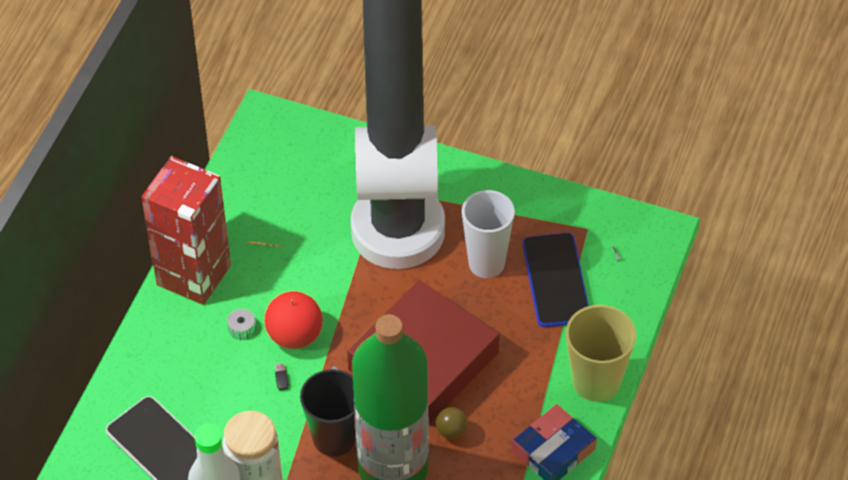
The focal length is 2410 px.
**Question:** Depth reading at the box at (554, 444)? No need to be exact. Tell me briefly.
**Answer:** Its depth is about 3.0 metres.

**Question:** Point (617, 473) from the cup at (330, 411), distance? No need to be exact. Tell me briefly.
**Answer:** roughly 1.2 metres

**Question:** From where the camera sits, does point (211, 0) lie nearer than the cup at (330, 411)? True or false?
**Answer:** false

